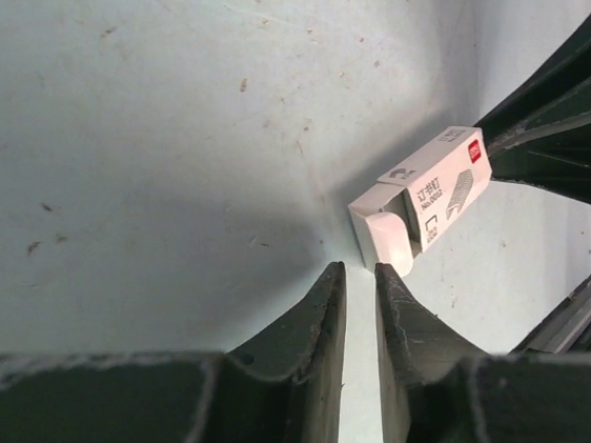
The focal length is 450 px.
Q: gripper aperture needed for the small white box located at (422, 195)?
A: About 3.2 cm
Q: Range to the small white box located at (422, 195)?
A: About 16.4 cm
